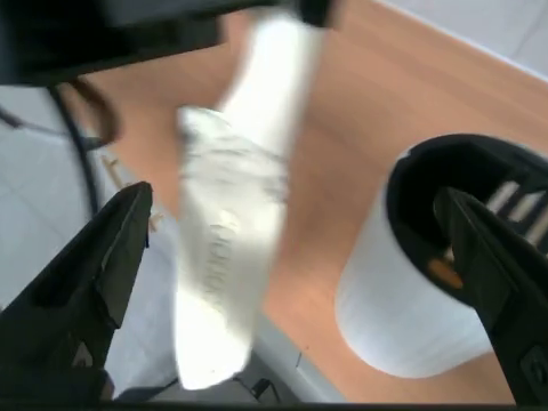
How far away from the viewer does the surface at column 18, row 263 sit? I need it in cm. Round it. About 113 cm.
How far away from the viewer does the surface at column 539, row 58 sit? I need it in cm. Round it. About 61 cm.
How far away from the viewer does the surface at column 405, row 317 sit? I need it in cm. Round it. About 28 cm.
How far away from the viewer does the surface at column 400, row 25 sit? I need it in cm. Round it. About 78 cm.
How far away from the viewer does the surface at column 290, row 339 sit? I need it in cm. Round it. About 40 cm.
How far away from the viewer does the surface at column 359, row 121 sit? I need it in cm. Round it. About 61 cm.
